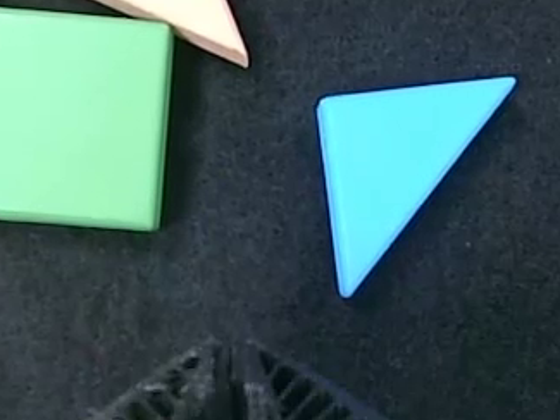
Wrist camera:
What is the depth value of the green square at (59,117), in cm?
13.7
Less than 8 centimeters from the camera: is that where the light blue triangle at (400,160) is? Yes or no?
no
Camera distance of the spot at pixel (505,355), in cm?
14.1
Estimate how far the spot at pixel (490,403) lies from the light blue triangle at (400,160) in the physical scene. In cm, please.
4.7
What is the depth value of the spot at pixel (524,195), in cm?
14.3
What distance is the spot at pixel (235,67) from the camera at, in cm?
14.4
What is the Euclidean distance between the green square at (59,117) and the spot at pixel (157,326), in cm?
4.0
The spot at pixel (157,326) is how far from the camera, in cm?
14.0
